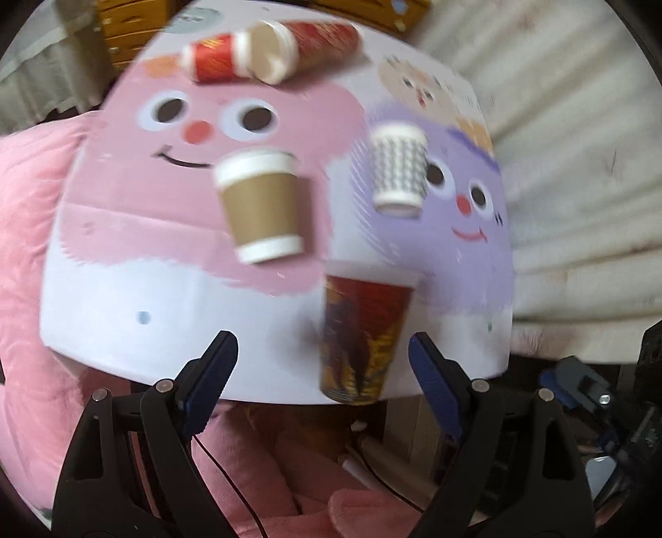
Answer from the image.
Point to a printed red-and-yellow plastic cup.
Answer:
<360, 335>
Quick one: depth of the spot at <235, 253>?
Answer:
About 236 millimetres.
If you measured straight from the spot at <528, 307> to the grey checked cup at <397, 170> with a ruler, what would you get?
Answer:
About 340 millimetres, straight-line.
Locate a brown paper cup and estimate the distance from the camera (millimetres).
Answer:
<261, 207>, 191 millimetres
